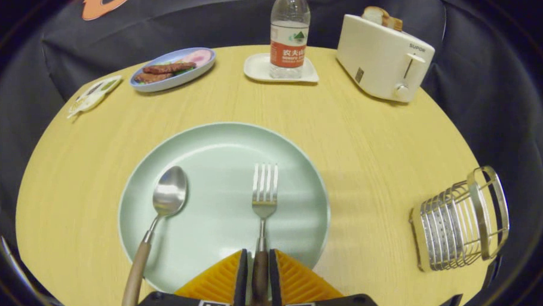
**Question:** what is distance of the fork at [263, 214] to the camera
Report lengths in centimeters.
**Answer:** Somewhere near 17.5 centimeters.

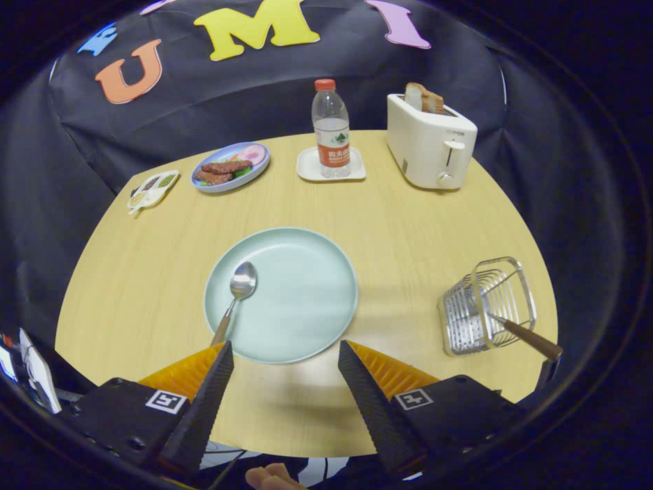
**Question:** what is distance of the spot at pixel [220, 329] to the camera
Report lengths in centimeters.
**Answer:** Somewhere near 23.5 centimeters.

